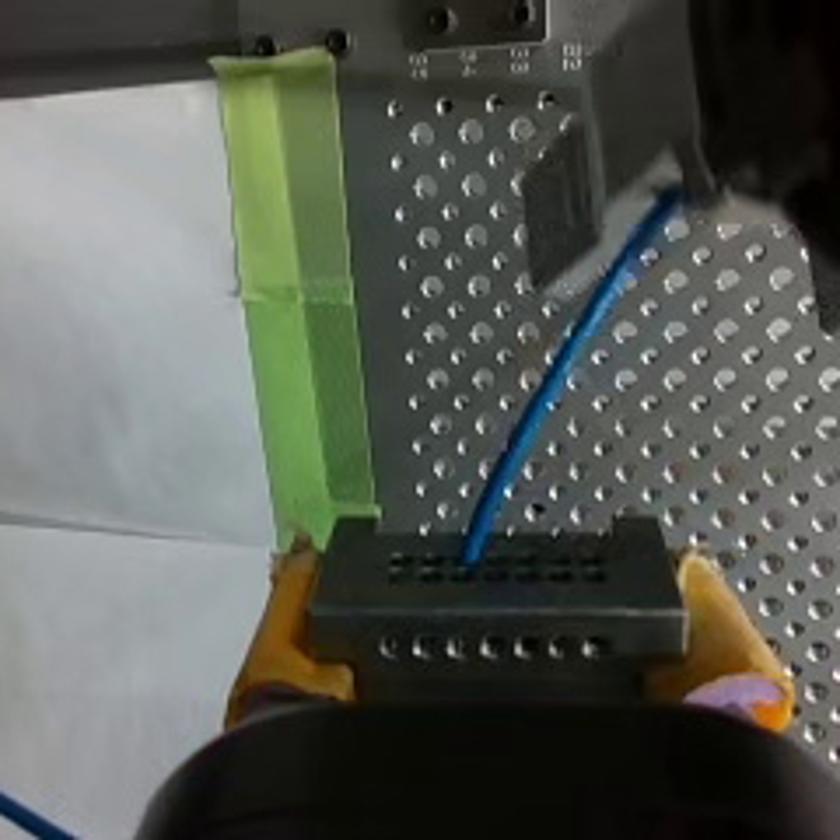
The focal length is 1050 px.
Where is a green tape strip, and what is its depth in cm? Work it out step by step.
Pixel: (278, 92)
Edge pixels: (245, 305), (350, 293)
Span in the image = √((350 − 245)² + (305 − 293)²) = 106 px
Physical span ≈ 4.7 cm
Depth = focal length × physical span / span in the image = 1050 × 4.7 / 106 = 46.6 cm
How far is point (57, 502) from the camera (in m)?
0.517
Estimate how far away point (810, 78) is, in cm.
11.4
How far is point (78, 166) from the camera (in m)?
0.454
